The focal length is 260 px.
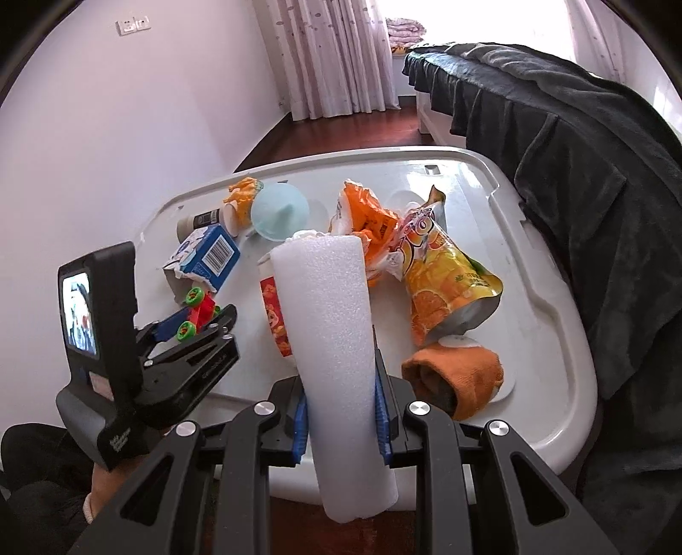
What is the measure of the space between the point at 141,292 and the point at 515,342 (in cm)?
44.7

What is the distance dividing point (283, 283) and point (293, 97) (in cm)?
211.8

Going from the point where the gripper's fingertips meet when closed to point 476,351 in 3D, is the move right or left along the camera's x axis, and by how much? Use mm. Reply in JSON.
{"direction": "right", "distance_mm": 74}

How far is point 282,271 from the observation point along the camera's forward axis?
0.087 meters

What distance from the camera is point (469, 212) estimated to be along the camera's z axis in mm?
265

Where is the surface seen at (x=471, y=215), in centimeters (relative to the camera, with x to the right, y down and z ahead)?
(14.4, -9.1, 26.2)

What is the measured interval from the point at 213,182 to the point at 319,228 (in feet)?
1.004

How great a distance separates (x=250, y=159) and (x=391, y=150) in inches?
47.33

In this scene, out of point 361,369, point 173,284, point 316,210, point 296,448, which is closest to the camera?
point 296,448

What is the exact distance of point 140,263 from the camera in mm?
343

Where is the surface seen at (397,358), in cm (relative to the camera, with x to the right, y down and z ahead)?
(3.9, 4.5, 18.4)

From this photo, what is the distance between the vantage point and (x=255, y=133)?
4.247 feet

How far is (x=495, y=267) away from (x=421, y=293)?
4.06 inches

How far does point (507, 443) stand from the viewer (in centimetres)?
5.6

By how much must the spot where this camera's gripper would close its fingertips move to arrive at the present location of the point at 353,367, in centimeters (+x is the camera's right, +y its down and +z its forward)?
(0.2, -1.2, -3.9)

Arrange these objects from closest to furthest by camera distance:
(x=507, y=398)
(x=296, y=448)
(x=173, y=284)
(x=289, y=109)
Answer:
(x=296, y=448)
(x=507, y=398)
(x=173, y=284)
(x=289, y=109)

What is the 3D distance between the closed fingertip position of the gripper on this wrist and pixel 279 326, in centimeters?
6.2

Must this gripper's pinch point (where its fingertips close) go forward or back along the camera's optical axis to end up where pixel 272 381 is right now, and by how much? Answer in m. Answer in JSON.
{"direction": "forward", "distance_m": 0.061}

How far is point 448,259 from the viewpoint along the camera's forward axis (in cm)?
16.3

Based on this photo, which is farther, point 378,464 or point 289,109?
point 289,109

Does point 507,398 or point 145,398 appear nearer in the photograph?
point 145,398

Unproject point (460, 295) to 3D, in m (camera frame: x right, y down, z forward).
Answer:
(0.071, -0.001, 0.148)

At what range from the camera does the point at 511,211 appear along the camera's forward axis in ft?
0.802

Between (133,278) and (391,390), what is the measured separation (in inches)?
5.34

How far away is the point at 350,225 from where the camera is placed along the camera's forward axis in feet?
0.714

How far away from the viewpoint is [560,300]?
17.2 cm

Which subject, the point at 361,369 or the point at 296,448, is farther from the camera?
the point at 361,369
